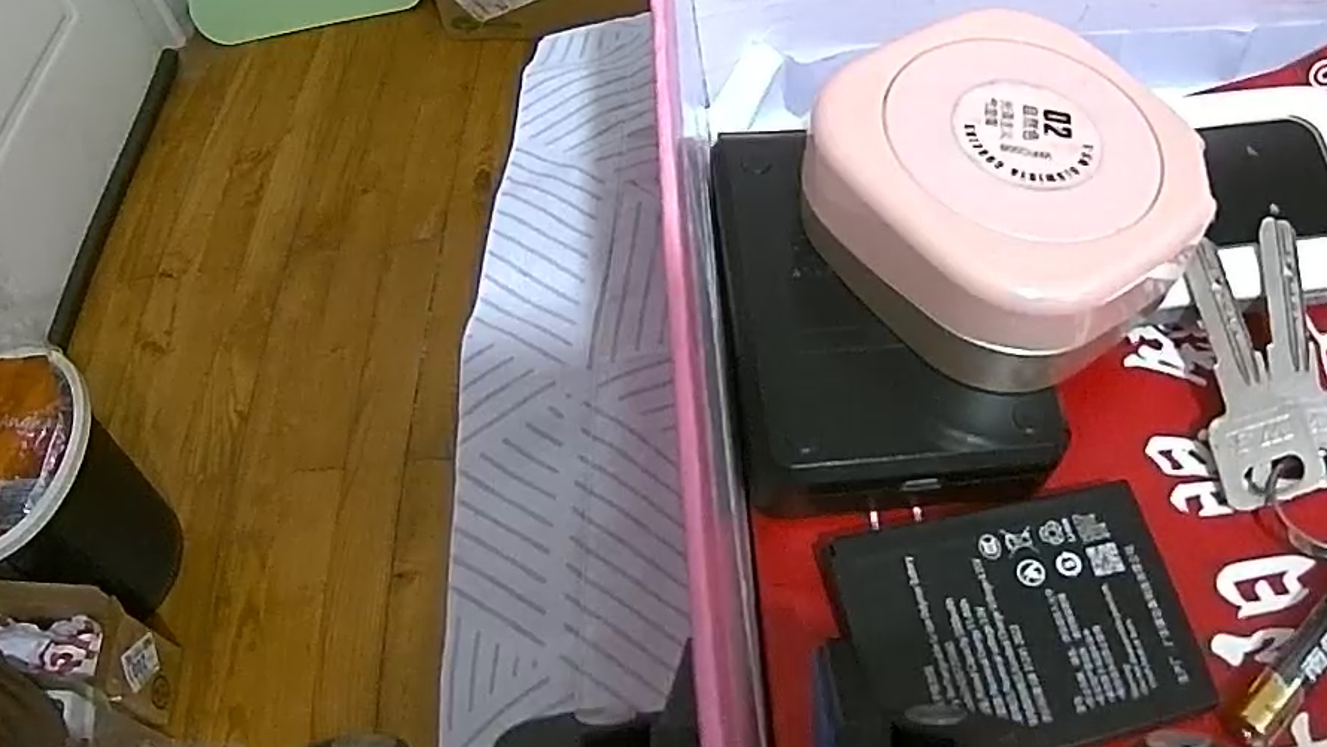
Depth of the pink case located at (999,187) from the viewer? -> 20.0 centimeters
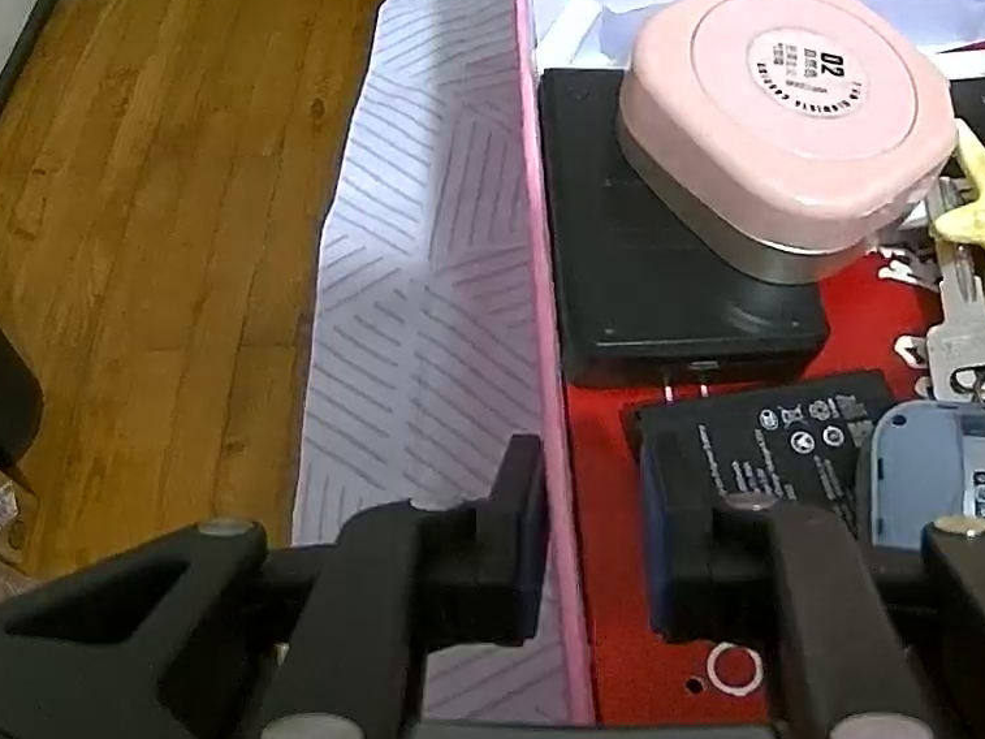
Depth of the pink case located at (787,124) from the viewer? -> 21.5 centimeters
